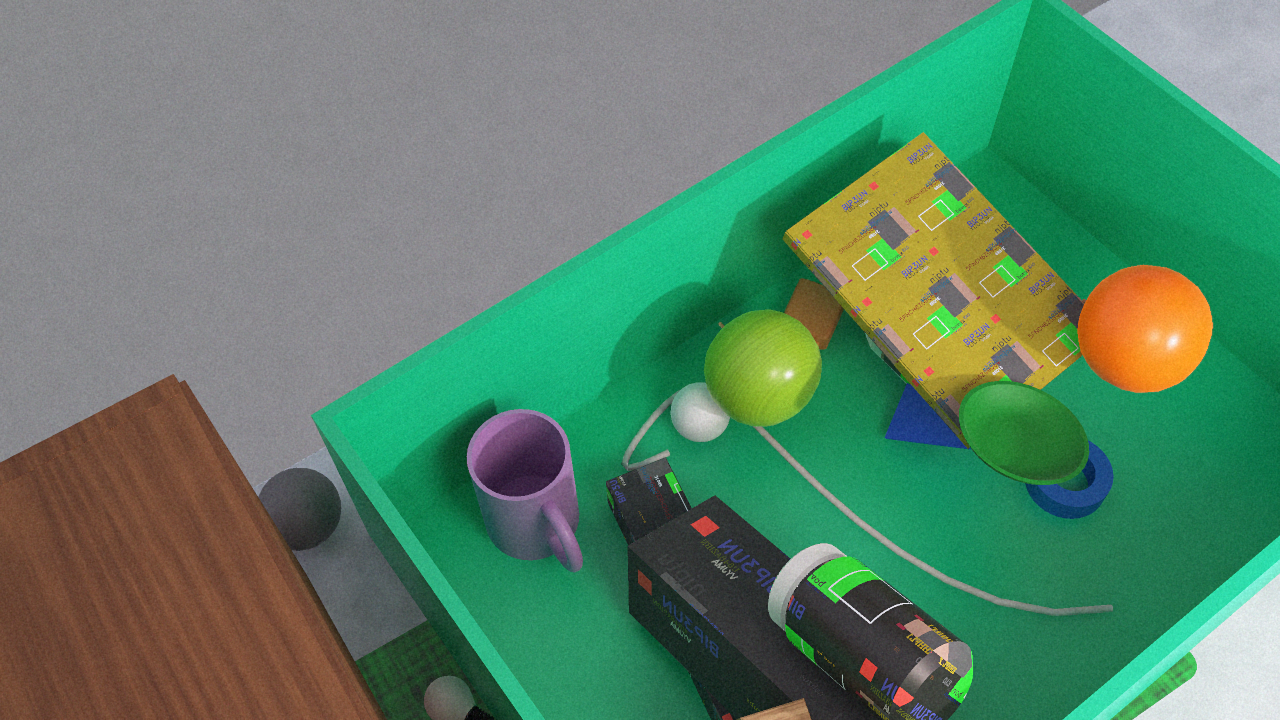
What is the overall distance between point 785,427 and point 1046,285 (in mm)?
208

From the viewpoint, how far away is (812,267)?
865 millimetres

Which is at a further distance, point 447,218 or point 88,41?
point 88,41

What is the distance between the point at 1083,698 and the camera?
831mm

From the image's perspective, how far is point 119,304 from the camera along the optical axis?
6.807 ft

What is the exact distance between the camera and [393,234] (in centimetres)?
213.7

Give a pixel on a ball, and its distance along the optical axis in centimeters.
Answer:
(697, 414), 90.4 centimeters

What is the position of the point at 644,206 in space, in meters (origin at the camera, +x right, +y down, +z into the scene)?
(0.008, -0.256, 2.156)

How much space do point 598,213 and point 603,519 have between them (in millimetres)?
1295

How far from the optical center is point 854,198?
2.881 ft

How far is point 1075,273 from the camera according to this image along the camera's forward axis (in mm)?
1007

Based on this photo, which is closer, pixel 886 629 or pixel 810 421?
pixel 886 629

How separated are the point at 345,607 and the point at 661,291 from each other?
306 millimetres

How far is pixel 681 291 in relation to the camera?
921 mm

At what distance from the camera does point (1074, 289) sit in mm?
999

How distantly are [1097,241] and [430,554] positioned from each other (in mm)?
571

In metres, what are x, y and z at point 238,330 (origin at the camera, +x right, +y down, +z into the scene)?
(-0.635, -0.047, 2.043)

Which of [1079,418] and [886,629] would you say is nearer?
[886,629]

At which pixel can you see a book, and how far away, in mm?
(940, 280), 862 mm
